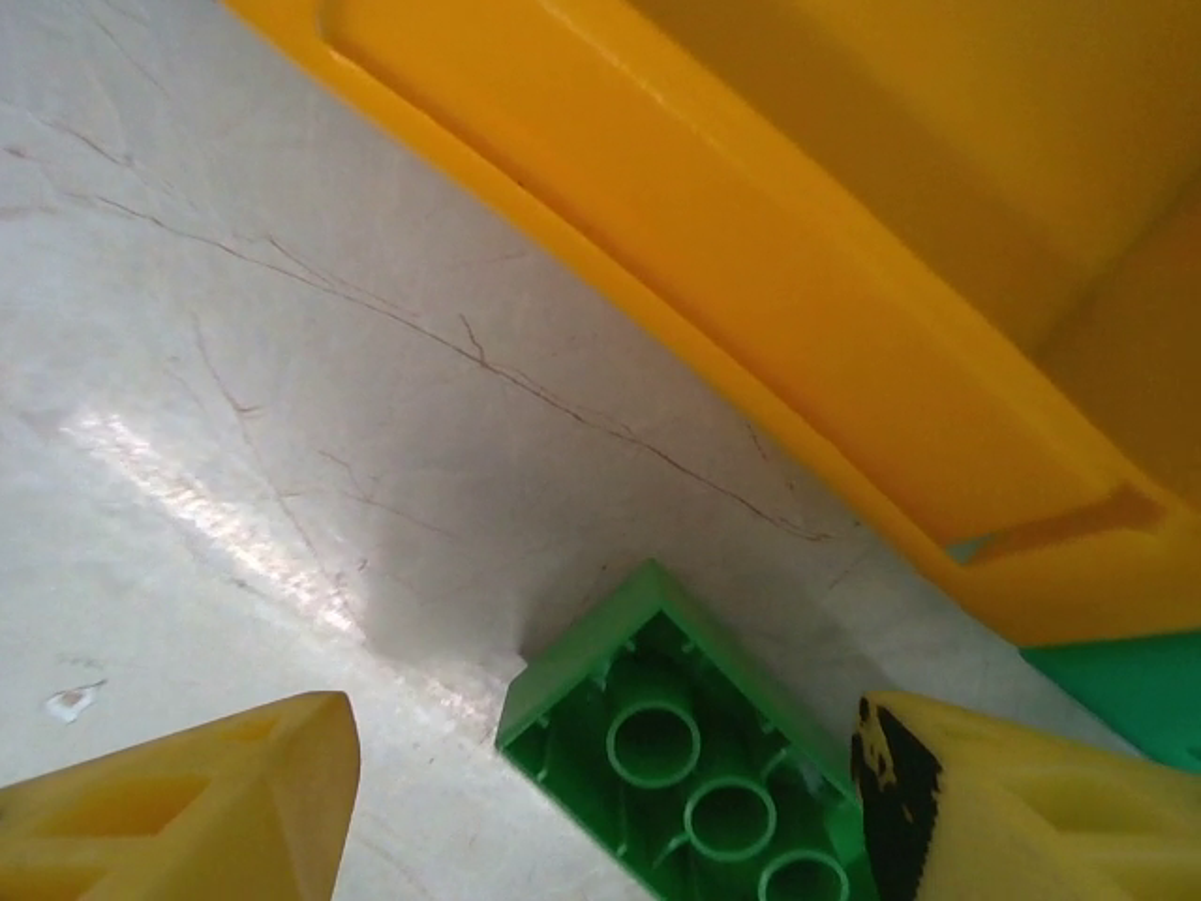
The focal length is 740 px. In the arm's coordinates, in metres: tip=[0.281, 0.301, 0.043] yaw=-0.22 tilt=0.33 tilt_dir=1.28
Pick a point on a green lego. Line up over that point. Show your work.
Green lego: pixel (695, 770)
Spot straight below the gripper: (601, 694)
Gap right in the image ≈ 0.013 m
Gap up in the image ≈ -0.012 m
Image right, in the arm's axes = (cos(yaw), sin(yaw)) = (cos(-0.22), sin(-0.22)) = (0.976, -0.218)
Image up, in the arm's axes = (-sin(yaw), cos(yaw)) = (0.218, 0.976)
Move = gap right × image right + gap up × image up = 0.013 × (0.976, -0.218) + (-0.012) × (0.218, 0.976) = (0.010, -0.015) m
Target = tip + move = (0.281, 0.301) + (0.010, -0.015) = (0.291, 0.286) m
Distance to move = √(0.010² + (-0.015)²) = 0.018 m
Lined up before moving (within 0.02 m)? 0.018 < 0.02, so yes
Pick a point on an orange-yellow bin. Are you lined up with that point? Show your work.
Orange-yellow bin: pixel (753, 282)
Spot straight below the gripper: (601, 694)
Gap right in the image ≈ 0.014 m
Gap up in the image ≈ 0.054 m
Image right, in the arm's axes = (cos(yaw), sin(yaw)) = (cos(-0.22), sin(-0.22)) = (0.976, -0.218)
Image up, in the arm's axes = (-sin(yaw), cos(yaw)) = (0.218, 0.976)
Move = gap right × image right + gap up × image up = 0.014 × (0.976, -0.218) + 0.054 × (0.218, 0.976) = (0.025, 0.050) m
Target = tip + move = (0.281, 0.301) + (0.025, 0.050) = (0.306, 0.351) m
Distance to move = √(0.025² + 0.050²) = 0.056 m
Lined up (within 0.02 m)? 0.056 ≥ 0.02, so no
